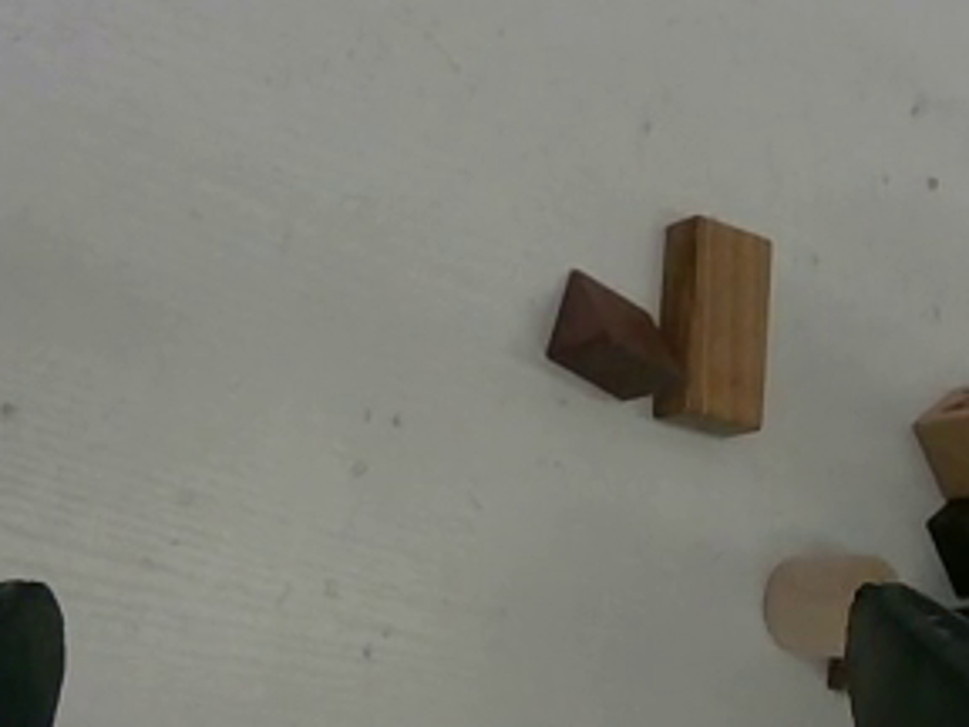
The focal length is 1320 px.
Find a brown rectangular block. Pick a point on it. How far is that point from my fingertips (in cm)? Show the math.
Where the fingertips would meet: at (440, 675), depth ≈ 14.8 cm
Brown rectangular block: at (718, 264), depth ≈ 37.8 cm
Ahead = object depth - fingertip depth = 37.8 - 14.8 = 23.0 cm
Right of the fingertips ≈ 6.7 cm
Down from the fingertips ≈ -8.0 cm
Total distance = sqrt(ahead^2 + right^2 + down^2) = sqrt(23.0^2 + 6.7^2 + (-8.0)^2) = 25.3 cm
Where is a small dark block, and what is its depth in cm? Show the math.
Position in the image: (607, 338)
Edges: (560, 312), (676, 379)
Span in pixels = sqrt((676 - 560)^2 + (379 - 312)^2) = 134 px
True span ≈ 3.7 cm
Depth = focal length * true span / span in pixels = 1320 * 3.7 / 134 = 36.4 cm
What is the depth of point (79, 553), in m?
0.284
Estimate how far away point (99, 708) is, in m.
0.282
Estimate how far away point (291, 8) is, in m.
0.329
